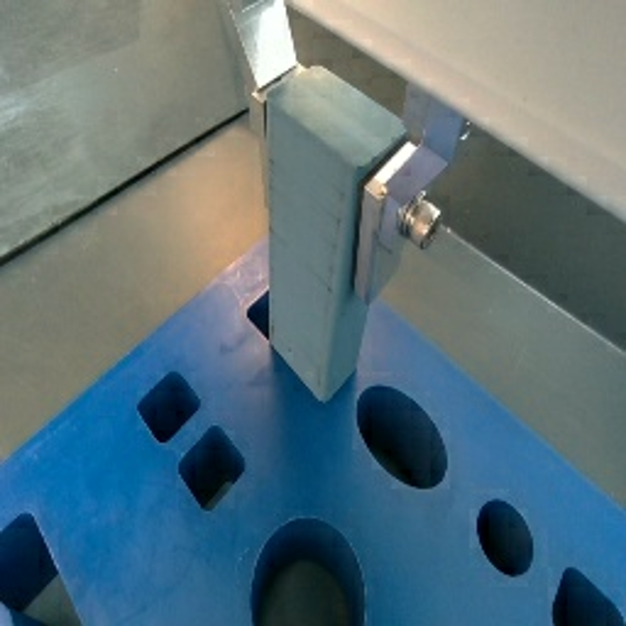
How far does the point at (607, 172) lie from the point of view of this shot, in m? Roughly 0.065 metres.
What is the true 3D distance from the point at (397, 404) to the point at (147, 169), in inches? Roughly 10.9 inches.
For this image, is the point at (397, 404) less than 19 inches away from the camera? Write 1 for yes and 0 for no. 1
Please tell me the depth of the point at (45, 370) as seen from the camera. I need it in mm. Roughly 241 millimetres.
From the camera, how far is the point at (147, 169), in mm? Roughly 346 millimetres.
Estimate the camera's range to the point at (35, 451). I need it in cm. Roughly 16.5 centimetres.
